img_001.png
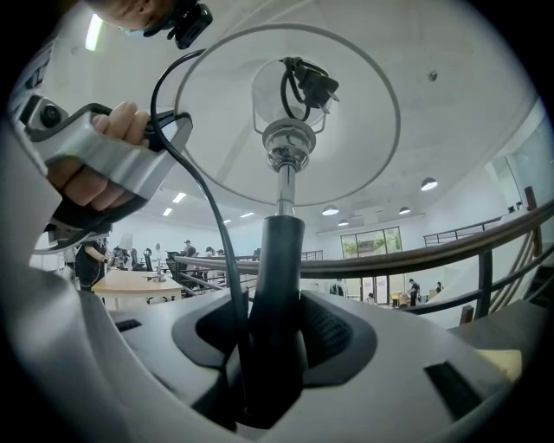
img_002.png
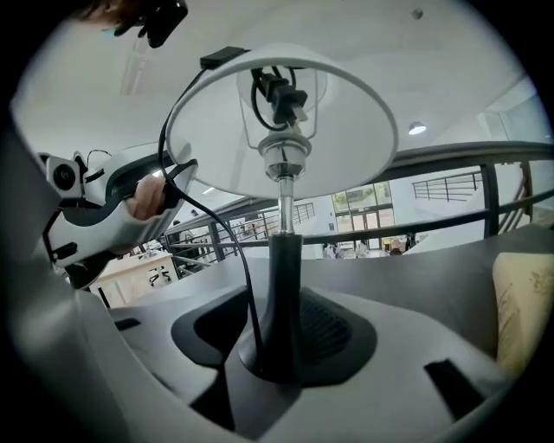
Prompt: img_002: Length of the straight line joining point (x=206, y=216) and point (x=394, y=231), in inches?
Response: approximately 38.7 in

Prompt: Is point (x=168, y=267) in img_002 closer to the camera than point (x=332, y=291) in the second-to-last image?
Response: yes

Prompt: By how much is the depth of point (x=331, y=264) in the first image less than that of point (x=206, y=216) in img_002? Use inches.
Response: 12.3 in

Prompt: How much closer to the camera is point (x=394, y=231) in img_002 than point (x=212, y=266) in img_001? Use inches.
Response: 25.6 in

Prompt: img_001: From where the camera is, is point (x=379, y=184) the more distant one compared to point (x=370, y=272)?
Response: yes

